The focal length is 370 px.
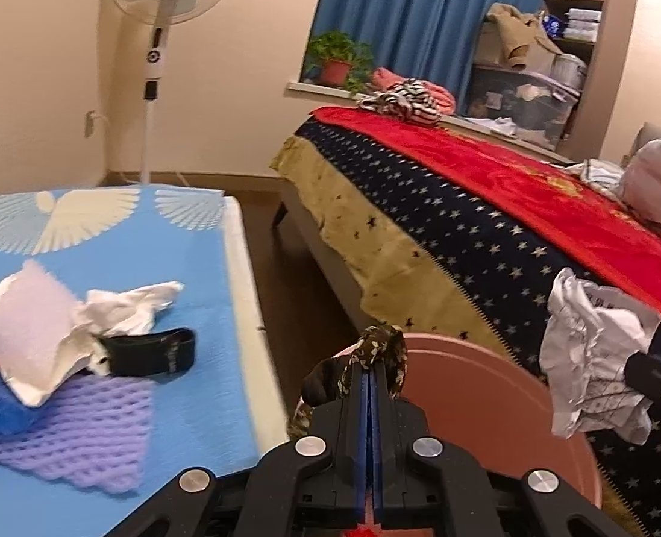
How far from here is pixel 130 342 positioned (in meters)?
0.227

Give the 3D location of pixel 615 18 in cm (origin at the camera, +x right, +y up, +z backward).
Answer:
(191.1, 179.8, -155.6)

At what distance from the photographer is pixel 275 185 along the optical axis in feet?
5.269

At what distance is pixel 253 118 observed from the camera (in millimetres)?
1447

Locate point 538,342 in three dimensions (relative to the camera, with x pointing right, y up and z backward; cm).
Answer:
(19.6, -6.9, -30.7)

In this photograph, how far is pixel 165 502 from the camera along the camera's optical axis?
0.058m

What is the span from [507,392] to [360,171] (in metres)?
0.480

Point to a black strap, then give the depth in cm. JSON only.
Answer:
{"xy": [153, 352], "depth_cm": 22.5}

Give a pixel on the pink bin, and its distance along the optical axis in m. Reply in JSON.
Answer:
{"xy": [490, 394], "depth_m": 0.329}

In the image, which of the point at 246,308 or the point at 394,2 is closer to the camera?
the point at 246,308

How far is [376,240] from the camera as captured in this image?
59.2cm

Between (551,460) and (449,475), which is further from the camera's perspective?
(551,460)

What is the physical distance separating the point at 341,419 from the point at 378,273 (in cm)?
46.0

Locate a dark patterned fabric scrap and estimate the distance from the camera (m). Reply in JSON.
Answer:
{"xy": [385, 349], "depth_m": 0.119}

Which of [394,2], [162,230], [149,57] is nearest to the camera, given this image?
[162,230]

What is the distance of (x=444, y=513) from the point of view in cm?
5.6

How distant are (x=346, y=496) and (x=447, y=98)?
1945 millimetres

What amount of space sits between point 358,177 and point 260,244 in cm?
63.6

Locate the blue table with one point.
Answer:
(68, 490)

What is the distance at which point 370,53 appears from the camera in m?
1.717

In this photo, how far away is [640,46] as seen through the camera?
5.369 feet

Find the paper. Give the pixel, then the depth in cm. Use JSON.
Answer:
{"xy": [593, 364], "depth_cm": 15.1}
